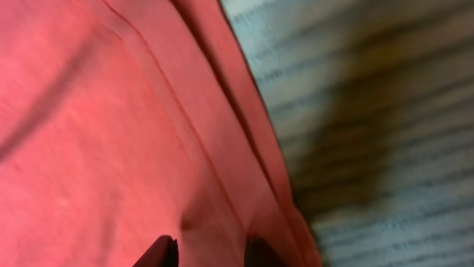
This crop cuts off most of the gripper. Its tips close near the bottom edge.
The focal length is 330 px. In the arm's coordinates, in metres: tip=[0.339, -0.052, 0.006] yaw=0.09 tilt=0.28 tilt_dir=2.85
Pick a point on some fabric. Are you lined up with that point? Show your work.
Fabric: pixel (82, 140)
Spot straight below the gripper: (219, 230)
Gap right in the picture ≈ -0.048 m
Gap up in the picture ≈ 0.025 m
Picture right, in the arm's axes = (cos(yaw), sin(yaw)) = (cos(0.09), sin(0.09)) = (0.996, 0.090)
Picture up, in the arm's axes = (-sin(yaw), cos(yaw)) = (-0.090, 0.996)
Move = gap right × picture right + gap up × picture up = -0.048 × (0.996, 0.090) + 0.025 × (-0.090, 0.996) = (-0.050, 0.021) m
New position = tip + move = (0.339, -0.052) + (-0.050, 0.021) = (0.289, -0.031) m
Length of the move = √((-0.050)² + 0.021²) = 0.054 m
Lined up (within 0.02 m)? 0.054 ≥ 0.02, so no
